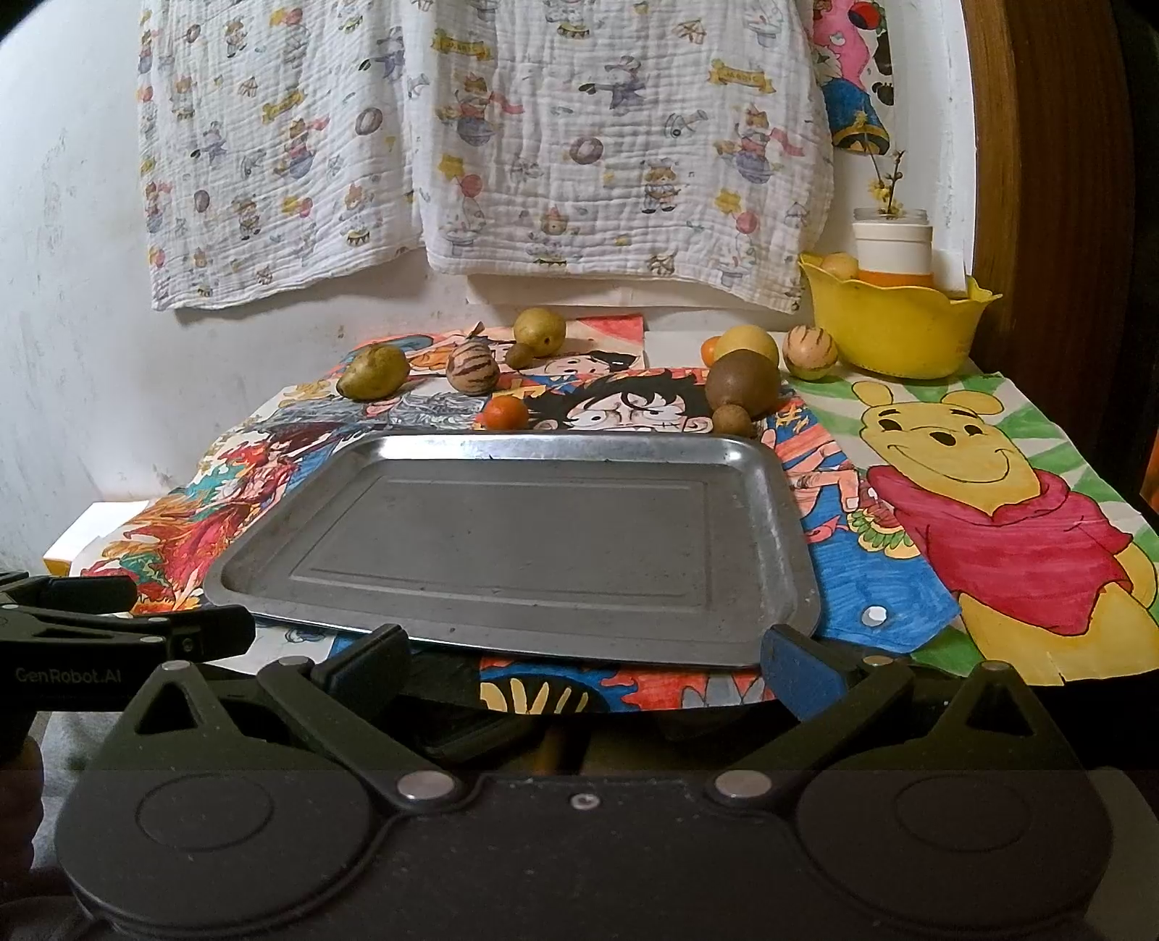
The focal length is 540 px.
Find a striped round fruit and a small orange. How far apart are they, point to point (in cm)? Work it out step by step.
Striped round fruit: pixel (471, 368), depth ≈ 46.3 cm
Small orange: pixel (505, 413), depth ≈ 39.7 cm
Difference across the image ≈ 6.6 cm
Depth difference = 46.3 - 39.7 = 6.6 cm
Distance = √(difference across the image² + depth difference²) = √(6.6² + 6.6²) = 9.3 cm
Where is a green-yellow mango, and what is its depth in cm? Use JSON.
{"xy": [374, 372], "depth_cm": 48.1}
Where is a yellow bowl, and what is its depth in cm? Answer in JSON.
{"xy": [899, 334], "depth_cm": 41.5}
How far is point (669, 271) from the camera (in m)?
0.570
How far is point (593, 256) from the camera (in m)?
0.571
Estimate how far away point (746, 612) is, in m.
0.228
